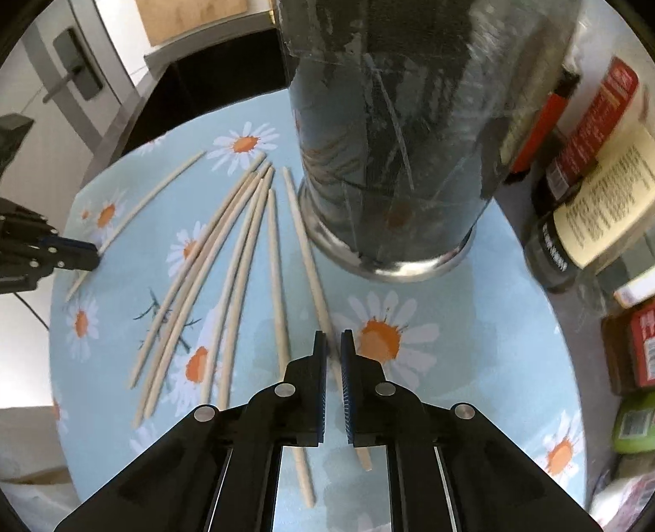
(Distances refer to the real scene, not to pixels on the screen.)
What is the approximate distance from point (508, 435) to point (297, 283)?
0.156 m

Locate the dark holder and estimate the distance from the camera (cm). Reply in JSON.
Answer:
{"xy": [392, 142], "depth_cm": 6.7}

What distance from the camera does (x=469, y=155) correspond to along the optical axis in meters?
0.064

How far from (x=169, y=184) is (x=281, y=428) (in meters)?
0.209

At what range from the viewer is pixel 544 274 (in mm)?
124

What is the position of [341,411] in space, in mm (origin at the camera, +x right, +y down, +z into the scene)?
(7, 72, 114)

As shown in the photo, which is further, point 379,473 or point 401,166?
point 379,473

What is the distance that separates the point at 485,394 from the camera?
11.0cm

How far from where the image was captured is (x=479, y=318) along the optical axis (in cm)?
12.8

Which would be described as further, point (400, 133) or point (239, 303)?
point (239, 303)

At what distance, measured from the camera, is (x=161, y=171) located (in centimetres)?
19.4

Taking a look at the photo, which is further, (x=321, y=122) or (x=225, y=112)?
(x=225, y=112)

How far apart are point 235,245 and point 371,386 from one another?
4.62 inches

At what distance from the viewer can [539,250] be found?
124 mm

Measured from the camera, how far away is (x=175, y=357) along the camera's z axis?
0.420 ft

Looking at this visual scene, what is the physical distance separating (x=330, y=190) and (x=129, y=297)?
6.22 inches

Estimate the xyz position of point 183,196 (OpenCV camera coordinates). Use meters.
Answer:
(-0.114, -0.055, 0.177)

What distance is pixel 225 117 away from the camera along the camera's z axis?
0.717ft
